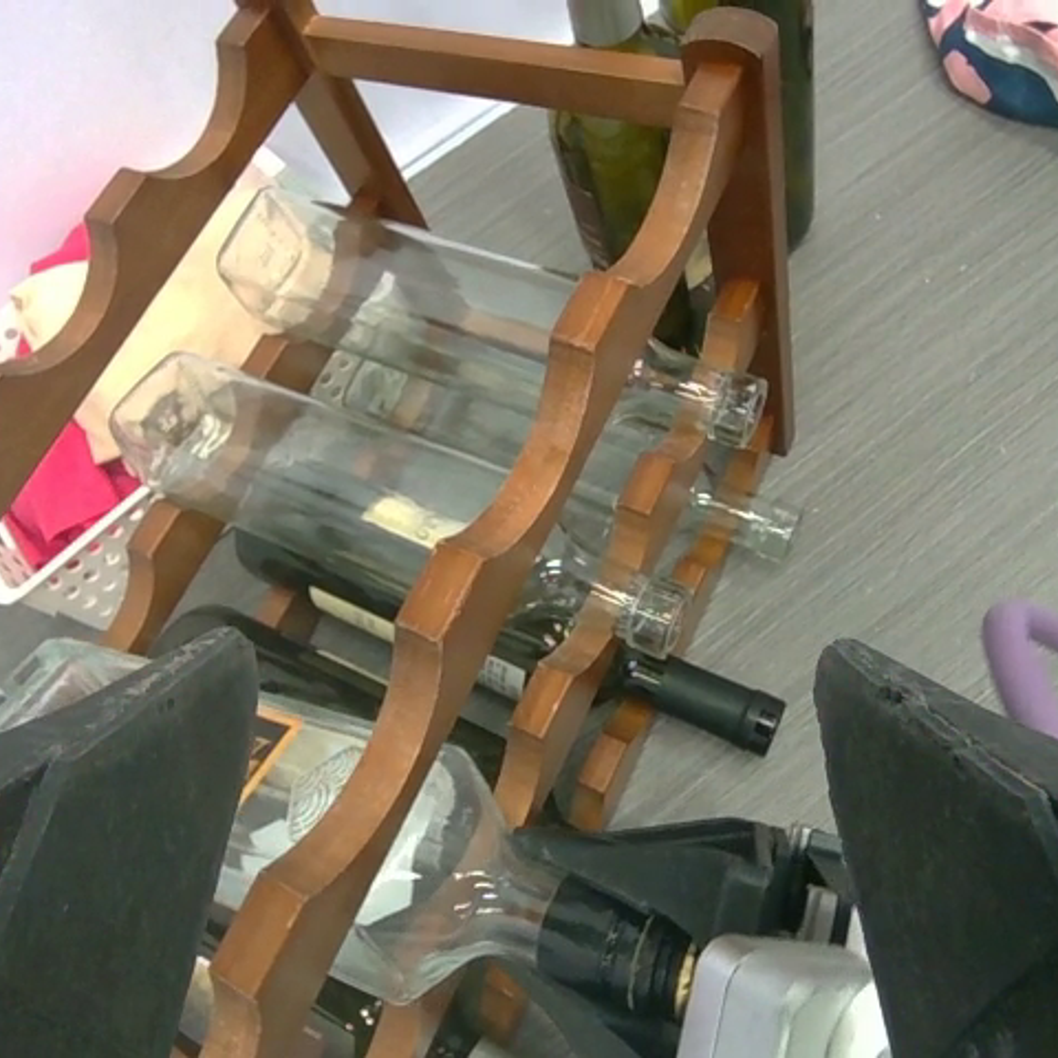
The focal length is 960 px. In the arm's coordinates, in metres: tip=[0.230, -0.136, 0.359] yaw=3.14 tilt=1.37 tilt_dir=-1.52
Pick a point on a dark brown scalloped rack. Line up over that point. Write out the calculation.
Dark brown scalloped rack: at (298, 56)
Where the gripper would land: (722, 908)
Gap right in the picture ≈ -0.131 m
Gap up in the picture ≈ 0.315 m
Picture right, in the arm's axes = (cos(yaw), sin(yaw)) = (cos(3.14), sin(3.14)) = (-1.000, 0.002)
Picture up, in the arm's axes = (-sin(yaw), cos(yaw)) = (-0.002, -1.000)
Move = gap right × picture right + gap up × picture up = -0.131 × (-1.000, 0.002) + 0.315 × (-0.002, -1.000) = (0.130, -0.315) m
Goal = tip + move = (0.230, -0.136) + (0.130, -0.315) = (0.360, -0.451) m
Length of the move = √(0.130² + (-0.315)²) = 0.341 m
Lined up before the move (within 0.02 m)? 0.341 ≥ 0.02, so no
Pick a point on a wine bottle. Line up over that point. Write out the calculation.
Wine bottle: at (609, 153)
Where the gripper would land: (722, 908)
Gap right in the picture ≈ -0.007 m
Gap up in the picture ≈ 0.287 m
Picture right, in the arm's axes = (cos(yaw), sin(yaw)) = (cos(3.14), sin(3.14)) = (-1.000, 0.002)
Picture up, in the arm's axes = (-sin(yaw), cos(yaw)) = (-0.002, -1.000)
Move = gap right × picture right + gap up × picture up = -0.007 × (-1.000, 0.002) + 0.287 × (-0.002, -1.000) = (0.006, -0.287) m
Goal = tip + move = (0.230, -0.136) + (0.006, -0.287) = (0.236, -0.423) m
Length of the move = √(0.006² + (-0.287)²) = 0.287 m
Lined up before the move (within 0.02 m)? 0.287 ≥ 0.02, so no
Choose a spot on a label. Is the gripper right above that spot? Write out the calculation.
Label: at (364, 622)
Where the gripper would land: (722, 908)
Gap right in the picture ≈ -0.165 m
Gap up in the picture ≈ 0.136 m
Picture right, in the arm's axes = (cos(yaw), sin(yaw)) = (cos(3.14), sin(3.14)) = (-1.000, 0.002)
Picture up, in the arm's axes = (-sin(yaw), cos(yaw)) = (-0.002, -1.000)
Move = gap right × picture right + gap up × picture up = -0.165 × (-1.000, 0.002) + 0.136 × (-0.002, -1.000) = (0.165, -0.136) m
Goal = tip + move = (0.230, -0.136) + (0.165, -0.136) = (0.395, -0.272) m
Length of the move = √(0.165² + (-0.136)²) = 0.214 m
Lined up (within 0.02 m)? 0.214 ≥ 0.02, so no
